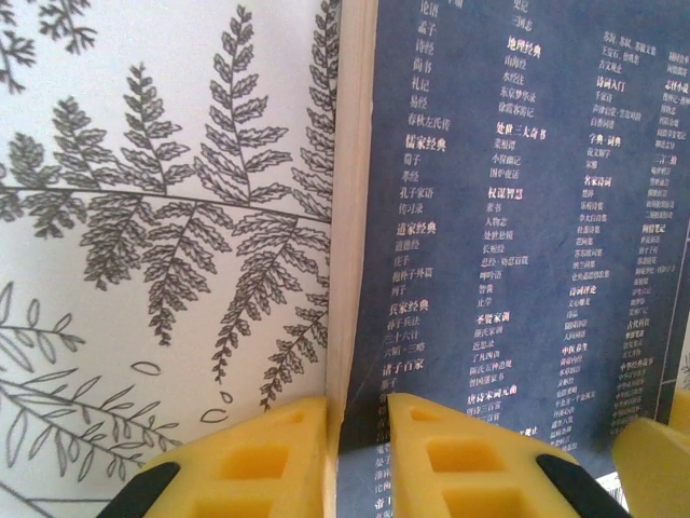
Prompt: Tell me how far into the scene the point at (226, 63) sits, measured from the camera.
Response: 2.9 inches.

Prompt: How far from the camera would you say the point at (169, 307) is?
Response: 3.0 inches.

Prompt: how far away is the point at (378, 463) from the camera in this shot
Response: 3.9 inches.

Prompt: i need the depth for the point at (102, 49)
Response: 2.6 inches.

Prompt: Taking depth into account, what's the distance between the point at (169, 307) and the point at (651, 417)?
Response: 6.2 inches.

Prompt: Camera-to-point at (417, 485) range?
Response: 2.3 inches.

